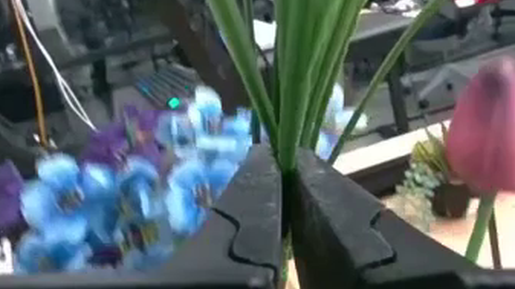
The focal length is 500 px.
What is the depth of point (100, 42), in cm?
329.0
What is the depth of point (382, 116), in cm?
318.9
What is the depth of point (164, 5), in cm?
54.8
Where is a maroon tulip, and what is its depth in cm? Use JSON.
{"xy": [500, 142], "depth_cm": 16.3}
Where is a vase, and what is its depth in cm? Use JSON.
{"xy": [453, 194], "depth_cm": 59.5}
